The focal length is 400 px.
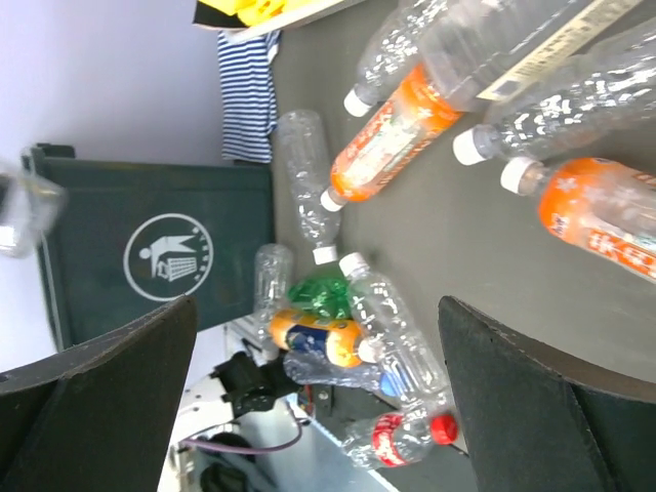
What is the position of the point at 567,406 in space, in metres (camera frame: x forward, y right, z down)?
(0.071, 0.043, 0.028)

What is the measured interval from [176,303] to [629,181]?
29.2cm

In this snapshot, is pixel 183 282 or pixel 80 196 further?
pixel 183 282

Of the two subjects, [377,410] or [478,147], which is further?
[377,410]

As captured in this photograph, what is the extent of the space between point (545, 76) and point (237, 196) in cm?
47.2

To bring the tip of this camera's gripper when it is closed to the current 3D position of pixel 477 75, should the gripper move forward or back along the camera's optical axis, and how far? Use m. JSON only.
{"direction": "forward", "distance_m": 0.160}

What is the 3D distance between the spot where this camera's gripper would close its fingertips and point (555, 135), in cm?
25.4

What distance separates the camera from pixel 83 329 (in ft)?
1.731

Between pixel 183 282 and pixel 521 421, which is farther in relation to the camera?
pixel 183 282

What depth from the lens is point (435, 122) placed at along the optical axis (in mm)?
376

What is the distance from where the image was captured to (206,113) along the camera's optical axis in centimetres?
83.0

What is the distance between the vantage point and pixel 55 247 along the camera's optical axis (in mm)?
485

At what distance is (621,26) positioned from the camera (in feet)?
0.933

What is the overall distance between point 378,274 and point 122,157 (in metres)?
0.551

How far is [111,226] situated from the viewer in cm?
52.7

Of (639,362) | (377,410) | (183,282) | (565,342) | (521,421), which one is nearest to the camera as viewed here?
(521,421)

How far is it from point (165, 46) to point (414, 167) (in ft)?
1.918

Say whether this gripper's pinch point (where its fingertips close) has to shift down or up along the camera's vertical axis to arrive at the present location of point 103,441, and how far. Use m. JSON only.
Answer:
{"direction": "down", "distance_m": 0.021}

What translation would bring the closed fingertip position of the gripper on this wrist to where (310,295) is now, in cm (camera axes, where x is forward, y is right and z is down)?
(40.5, -2.1, 4.4)

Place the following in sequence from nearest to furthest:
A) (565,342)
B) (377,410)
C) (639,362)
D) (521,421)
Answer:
(521,421) → (639,362) → (565,342) → (377,410)

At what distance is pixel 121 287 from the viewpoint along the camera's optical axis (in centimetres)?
55.1

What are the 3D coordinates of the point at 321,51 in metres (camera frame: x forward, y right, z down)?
(0.556, -0.009, -0.275)

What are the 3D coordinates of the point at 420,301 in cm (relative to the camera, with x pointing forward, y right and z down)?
(47.9, 11.1, 6.3)

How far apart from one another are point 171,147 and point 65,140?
0.599ft

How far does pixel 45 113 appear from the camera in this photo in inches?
26.24

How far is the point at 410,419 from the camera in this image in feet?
1.513

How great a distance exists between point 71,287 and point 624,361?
1.965 ft
